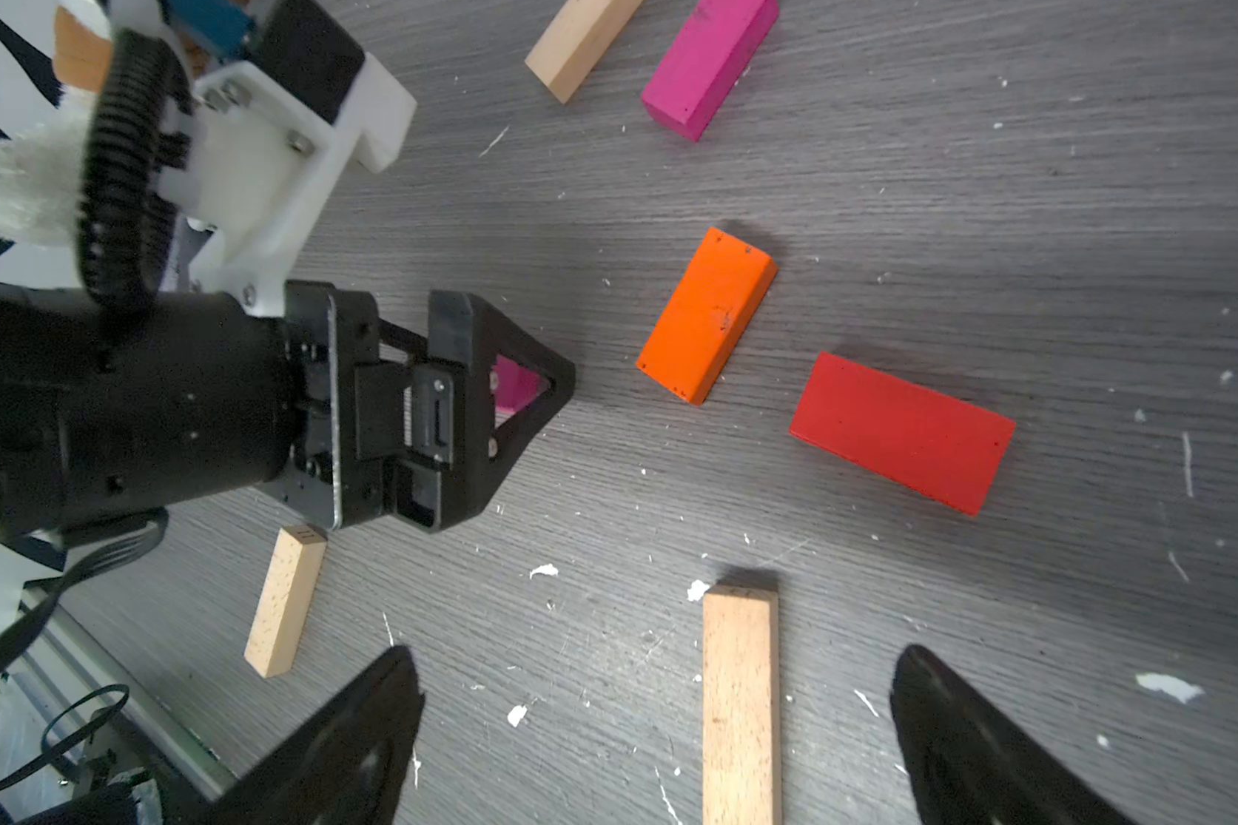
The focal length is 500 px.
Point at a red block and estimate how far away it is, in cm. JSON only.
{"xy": [900, 428], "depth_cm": 15.8}
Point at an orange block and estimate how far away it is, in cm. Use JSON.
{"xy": [732, 271], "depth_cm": 19.0}
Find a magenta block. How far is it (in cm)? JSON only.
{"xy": [737, 9], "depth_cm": 20.0}
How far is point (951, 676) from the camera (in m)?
0.08
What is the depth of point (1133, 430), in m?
0.14
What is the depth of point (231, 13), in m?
0.13
